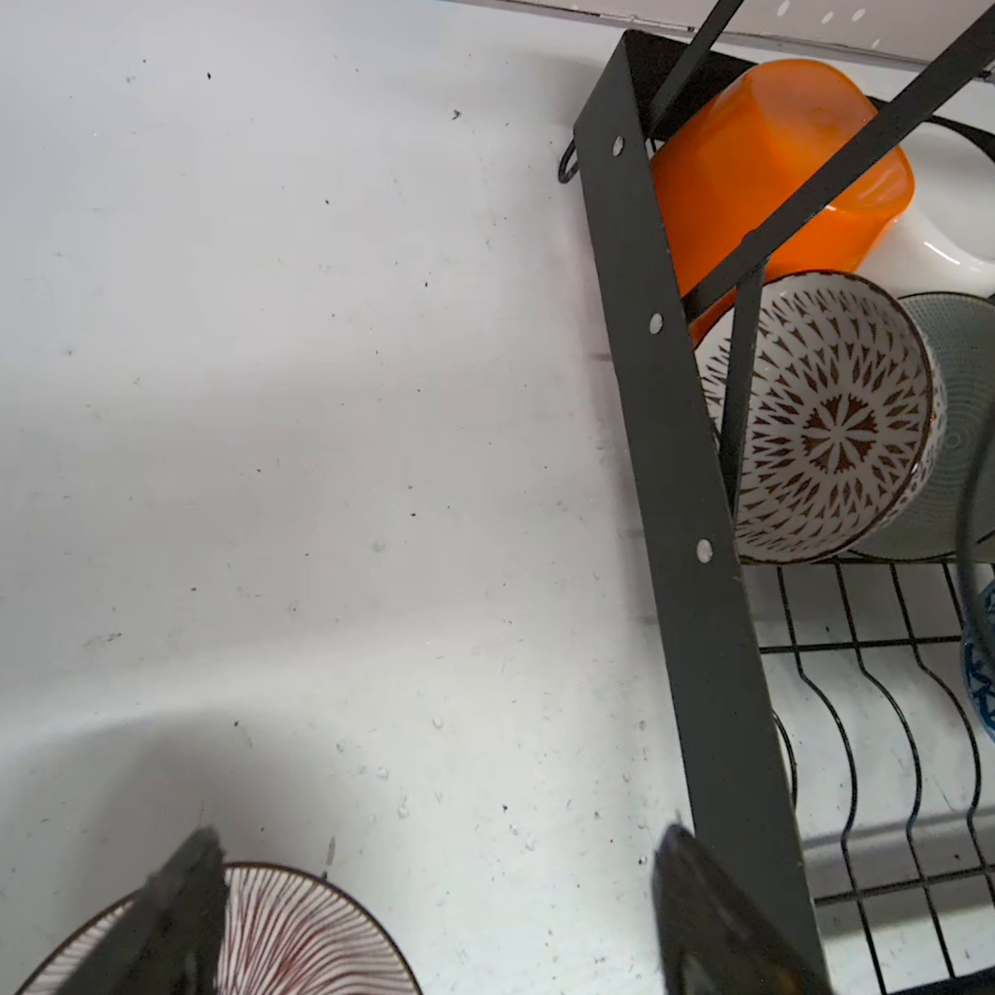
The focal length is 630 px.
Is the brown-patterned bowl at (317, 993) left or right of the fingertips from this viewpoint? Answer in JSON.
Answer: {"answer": "left"}
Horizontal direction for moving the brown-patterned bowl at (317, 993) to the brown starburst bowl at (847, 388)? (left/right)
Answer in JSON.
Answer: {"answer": "right"}
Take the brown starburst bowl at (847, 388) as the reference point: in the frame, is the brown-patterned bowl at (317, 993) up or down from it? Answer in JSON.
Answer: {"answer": "down"}
